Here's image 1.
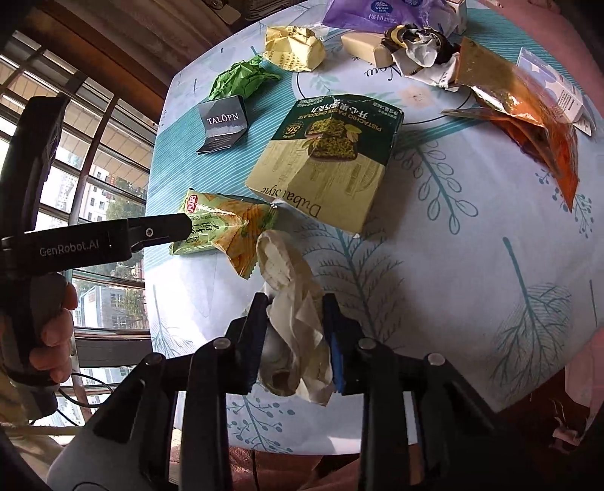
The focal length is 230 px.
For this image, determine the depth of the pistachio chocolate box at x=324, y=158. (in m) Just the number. 0.127
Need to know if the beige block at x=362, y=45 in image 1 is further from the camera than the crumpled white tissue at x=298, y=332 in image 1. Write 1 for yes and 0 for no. 1
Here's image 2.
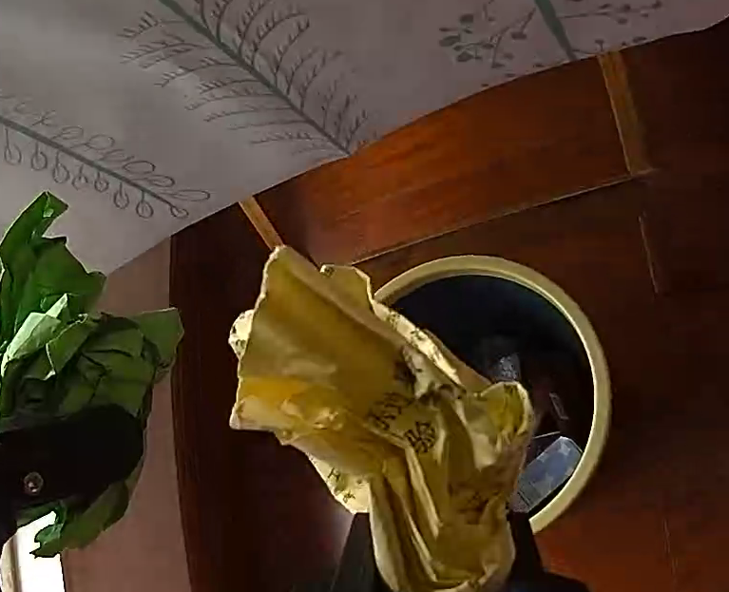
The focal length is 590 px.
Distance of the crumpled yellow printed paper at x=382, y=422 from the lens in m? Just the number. 0.105
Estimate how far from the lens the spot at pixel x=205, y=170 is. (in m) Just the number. 0.233
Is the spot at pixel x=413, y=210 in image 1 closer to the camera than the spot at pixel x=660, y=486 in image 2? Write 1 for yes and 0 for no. 1
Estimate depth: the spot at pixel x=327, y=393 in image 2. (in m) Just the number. 0.104
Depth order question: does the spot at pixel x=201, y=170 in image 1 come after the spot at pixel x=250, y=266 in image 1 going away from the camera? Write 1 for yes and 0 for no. 1
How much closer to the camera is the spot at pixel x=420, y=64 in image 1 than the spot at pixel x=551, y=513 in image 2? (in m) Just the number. 0.257
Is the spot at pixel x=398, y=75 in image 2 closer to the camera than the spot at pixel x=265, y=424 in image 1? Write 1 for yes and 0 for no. 0
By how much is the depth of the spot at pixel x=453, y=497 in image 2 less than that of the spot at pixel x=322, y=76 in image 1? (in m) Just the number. 0.105
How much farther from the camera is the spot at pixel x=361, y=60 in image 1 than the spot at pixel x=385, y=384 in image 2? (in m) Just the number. 0.084
